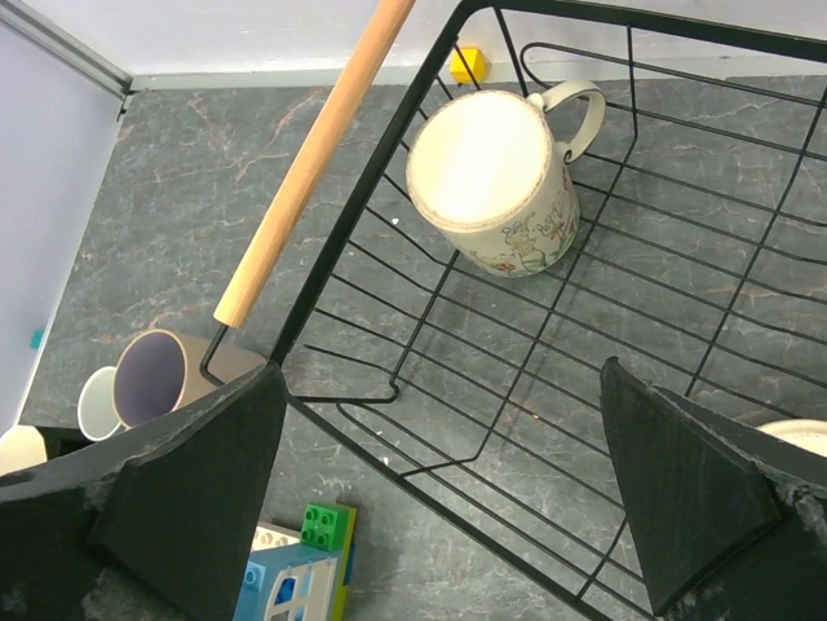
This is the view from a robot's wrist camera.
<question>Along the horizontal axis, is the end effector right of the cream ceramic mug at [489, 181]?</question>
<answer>Nope</answer>
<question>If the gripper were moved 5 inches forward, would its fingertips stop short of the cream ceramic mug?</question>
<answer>Yep</answer>
